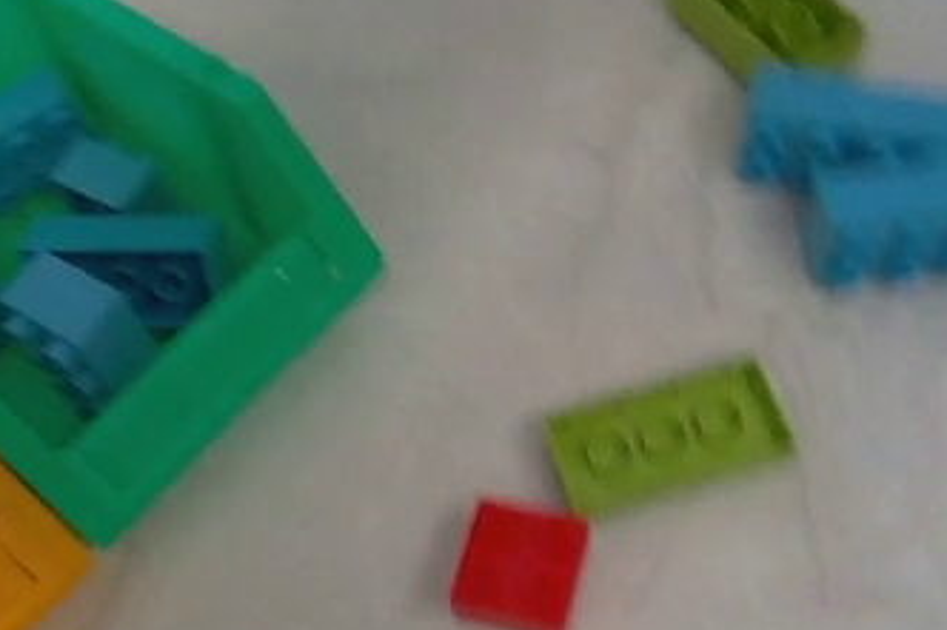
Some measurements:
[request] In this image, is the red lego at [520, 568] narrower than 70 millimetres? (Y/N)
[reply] Y.
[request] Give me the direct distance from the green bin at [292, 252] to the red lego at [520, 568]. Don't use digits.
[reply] One hundred eleven millimetres.
